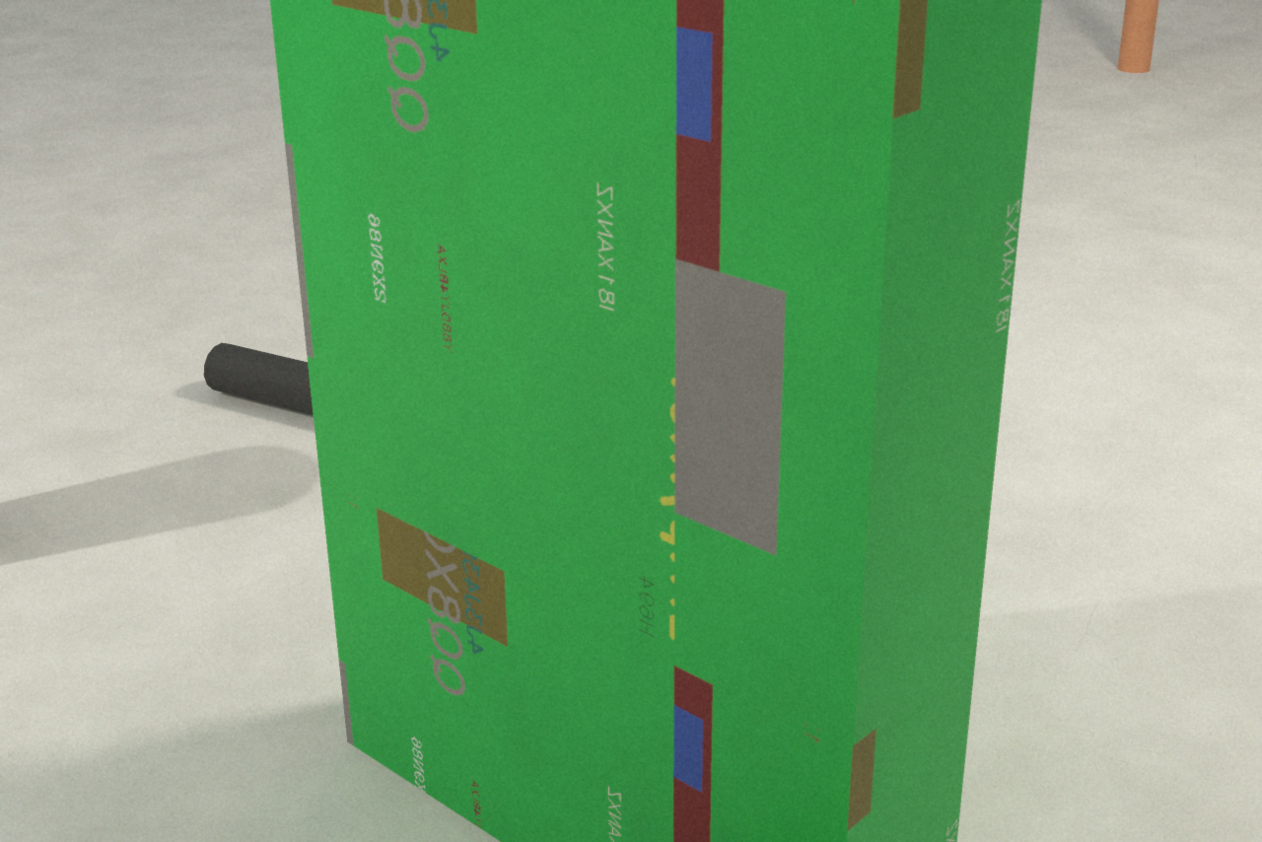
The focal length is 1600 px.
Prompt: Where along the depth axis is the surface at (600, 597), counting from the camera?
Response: ~42.8 centimeters

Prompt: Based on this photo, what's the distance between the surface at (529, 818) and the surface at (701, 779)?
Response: ~8.5 centimeters

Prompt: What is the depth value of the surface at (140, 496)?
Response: ~71.6 centimeters

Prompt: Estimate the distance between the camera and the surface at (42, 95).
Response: ~137.8 centimeters

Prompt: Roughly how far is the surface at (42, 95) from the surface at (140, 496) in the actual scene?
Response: ~78.8 centimeters

